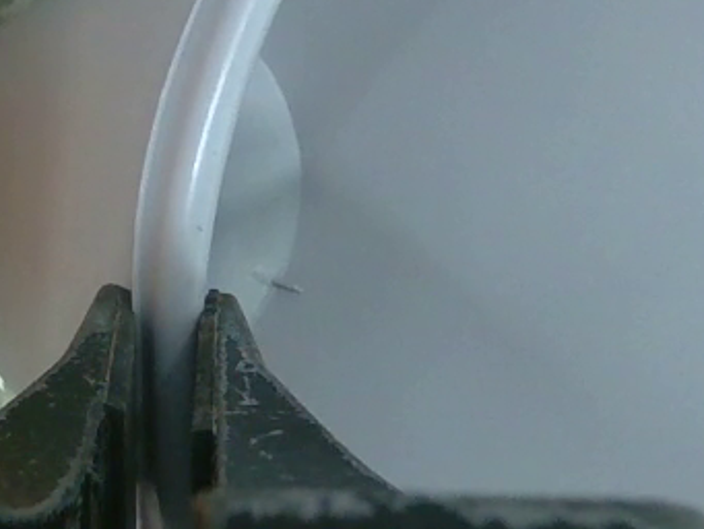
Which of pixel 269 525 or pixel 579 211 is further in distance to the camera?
pixel 579 211

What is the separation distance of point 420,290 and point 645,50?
0.369 ft

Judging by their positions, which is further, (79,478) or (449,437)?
(449,437)

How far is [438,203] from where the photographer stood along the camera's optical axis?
0.33m

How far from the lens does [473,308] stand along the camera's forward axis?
0.33 m

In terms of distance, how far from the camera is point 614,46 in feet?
0.90

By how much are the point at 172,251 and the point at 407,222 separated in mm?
212

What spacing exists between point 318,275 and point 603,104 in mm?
123

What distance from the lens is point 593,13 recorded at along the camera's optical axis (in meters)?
0.27

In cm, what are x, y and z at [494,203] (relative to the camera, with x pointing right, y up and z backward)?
(4.8, 2.1, -31.6)

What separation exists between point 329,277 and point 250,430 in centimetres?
26.2

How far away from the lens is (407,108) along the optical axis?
31.5 cm

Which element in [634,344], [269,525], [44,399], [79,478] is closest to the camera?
[269,525]

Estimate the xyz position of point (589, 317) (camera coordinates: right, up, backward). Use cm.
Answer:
(7.7, -1.7, -31.0)

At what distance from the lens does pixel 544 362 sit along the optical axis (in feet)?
1.03

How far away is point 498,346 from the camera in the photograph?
0.32m

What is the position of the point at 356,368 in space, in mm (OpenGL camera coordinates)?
(0, -38, -333)

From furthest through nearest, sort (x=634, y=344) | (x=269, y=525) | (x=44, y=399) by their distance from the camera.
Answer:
(x=634, y=344) > (x=44, y=399) > (x=269, y=525)

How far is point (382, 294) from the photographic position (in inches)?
13.32

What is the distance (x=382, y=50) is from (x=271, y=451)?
234mm

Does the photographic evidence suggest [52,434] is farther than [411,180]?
No

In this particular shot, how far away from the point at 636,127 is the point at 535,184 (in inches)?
1.45

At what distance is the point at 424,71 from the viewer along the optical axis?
0.30m
